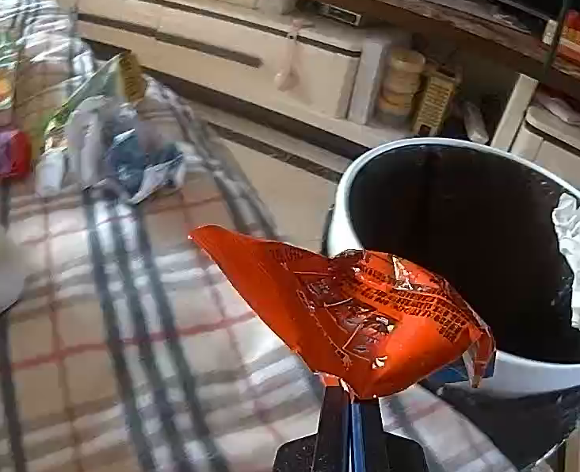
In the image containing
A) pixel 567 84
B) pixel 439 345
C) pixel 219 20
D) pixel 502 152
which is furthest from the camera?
pixel 219 20

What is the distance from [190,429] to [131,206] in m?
0.135

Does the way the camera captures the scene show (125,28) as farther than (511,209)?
Yes

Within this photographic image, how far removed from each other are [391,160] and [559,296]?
159mm

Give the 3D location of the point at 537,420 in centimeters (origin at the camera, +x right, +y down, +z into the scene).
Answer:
(11.7, 8.7, 20.0)

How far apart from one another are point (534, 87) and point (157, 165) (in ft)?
3.311

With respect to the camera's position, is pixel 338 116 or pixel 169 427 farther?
pixel 338 116

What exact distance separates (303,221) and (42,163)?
0.831 meters

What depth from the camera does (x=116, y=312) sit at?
0.700ft

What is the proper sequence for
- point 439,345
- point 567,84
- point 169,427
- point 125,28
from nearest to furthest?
point 439,345, point 169,427, point 567,84, point 125,28

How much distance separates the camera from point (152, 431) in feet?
0.575

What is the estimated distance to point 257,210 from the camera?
27.8cm

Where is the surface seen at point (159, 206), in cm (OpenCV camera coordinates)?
(-7.3, -1.7, 26.7)

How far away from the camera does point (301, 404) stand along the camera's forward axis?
194 mm

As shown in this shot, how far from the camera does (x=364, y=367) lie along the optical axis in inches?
4.44

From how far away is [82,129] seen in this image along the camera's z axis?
0.248 m

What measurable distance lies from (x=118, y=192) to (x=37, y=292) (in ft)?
0.231

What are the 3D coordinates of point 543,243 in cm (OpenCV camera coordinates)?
(19.3, 0.3, 33.9)

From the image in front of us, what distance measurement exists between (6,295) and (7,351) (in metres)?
0.028

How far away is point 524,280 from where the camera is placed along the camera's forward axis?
1.148 feet

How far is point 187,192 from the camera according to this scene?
0.909ft

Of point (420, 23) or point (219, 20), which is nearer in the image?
point (420, 23)

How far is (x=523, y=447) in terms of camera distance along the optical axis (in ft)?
0.673
